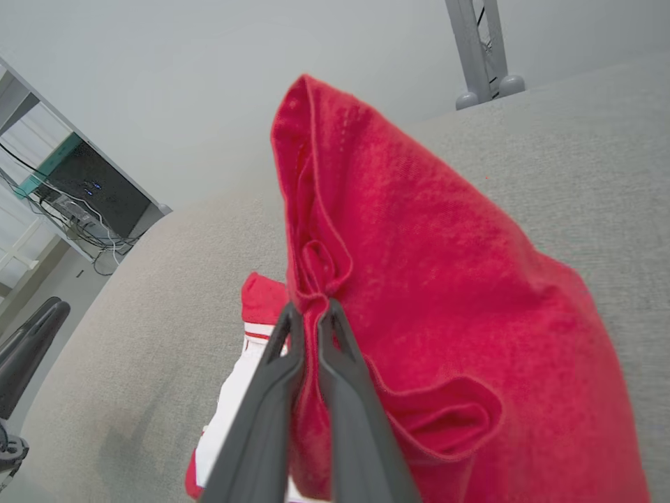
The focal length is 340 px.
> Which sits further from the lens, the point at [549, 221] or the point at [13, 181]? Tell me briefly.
The point at [13, 181] is more distant.
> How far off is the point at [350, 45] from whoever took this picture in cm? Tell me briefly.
The depth is 59.4 cm.
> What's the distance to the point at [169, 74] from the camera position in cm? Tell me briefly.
70.4 cm, roughly.
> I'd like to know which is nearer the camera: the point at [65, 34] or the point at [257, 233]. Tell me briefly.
The point at [257, 233] is the nearer one.
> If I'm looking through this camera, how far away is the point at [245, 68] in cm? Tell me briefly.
Looks like 66.3 cm.
